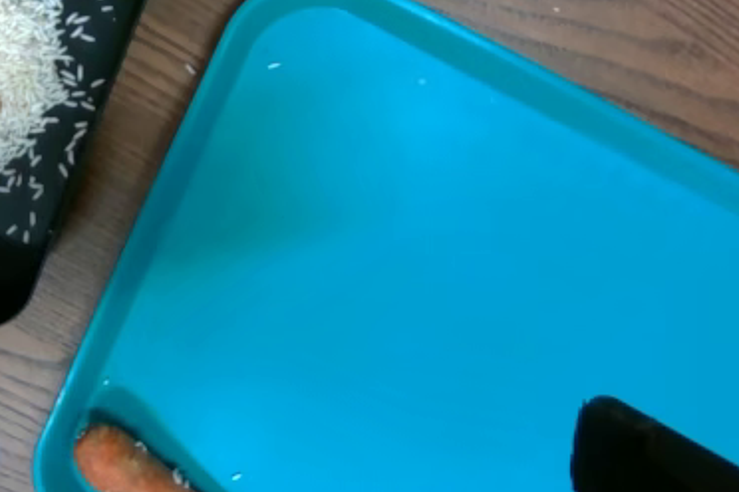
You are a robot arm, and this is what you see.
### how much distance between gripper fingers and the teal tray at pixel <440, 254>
0.235 metres

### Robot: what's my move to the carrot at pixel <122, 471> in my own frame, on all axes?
left: 0.074 metres, down: 0.169 metres, forward: 0.136 metres

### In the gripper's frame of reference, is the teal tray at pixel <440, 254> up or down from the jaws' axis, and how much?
down: 0.094 metres

